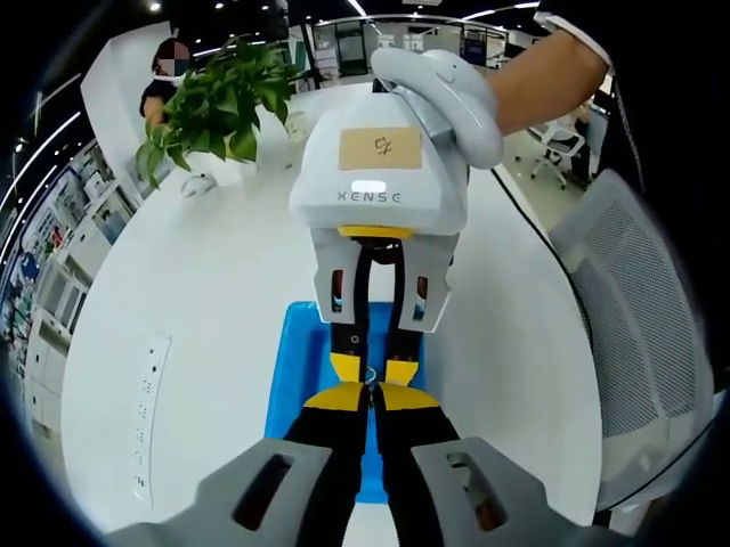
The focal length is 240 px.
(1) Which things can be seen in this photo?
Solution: The photo shows two grippers, a small ring-like object, a blue tray, a white table, a leafy green plant, a white power strip, mesh-backed chairs and people.
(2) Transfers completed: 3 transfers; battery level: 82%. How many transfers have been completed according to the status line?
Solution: 3 transfers.
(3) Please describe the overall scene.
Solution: Two grippers with yellow fingertips meet over a white table in a bright indoor workspace, and a person's hand holds the far one. Various items rest on the table, and a chair stands beside it. Another person is visible in the background.
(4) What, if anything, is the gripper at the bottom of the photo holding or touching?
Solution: Its yellow-tipped fingers appear to be gripping a small ring-like object.
(5) Calculate the distance from the point at <343, 337> to the tan sticker near <379, 147>. Give it in cm.
Solution: 11.9 cm
(6) Please compare the point at <225, 433> and the point at <496, 220> and say which is nearer to the camera.
Solution: the point at <225, 433>
(7) Distance from camera to the point at <343, 337> minus distance to the tan sticker near <379, 147>: what is it? Give it in cm.
Solution: 8.7 cm
